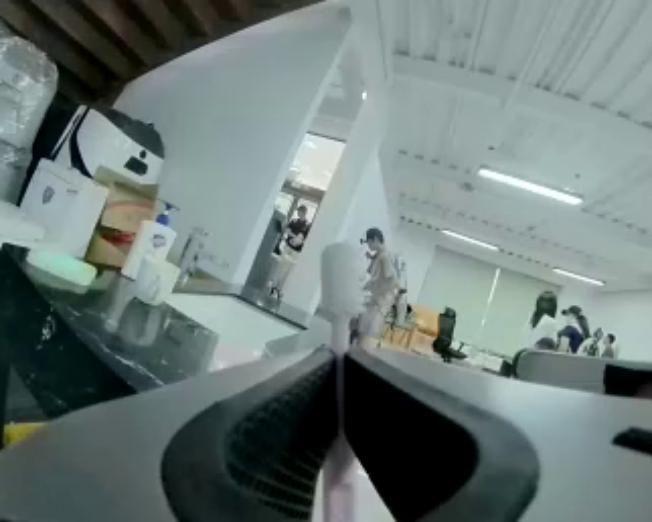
[INFO] farther from camera (the surface at (124, 108) vs the surface at (63, 268)): surface at (124, 108)
[INFO] direct distance the surface at (620, 235)–the surface at (124, 108) (metres): 5.7
[INFO] depth diff the surface at (620, 235) - the surface at (223, 276) (metres): 1.5
[INFO] depth of the surface at (197, 37) (metres): 1.7
[INFO] distance camera to the surface at (318, 233) (metres): 2.4
[INFO] the surface at (462, 75) z-depth (metres): 2.0
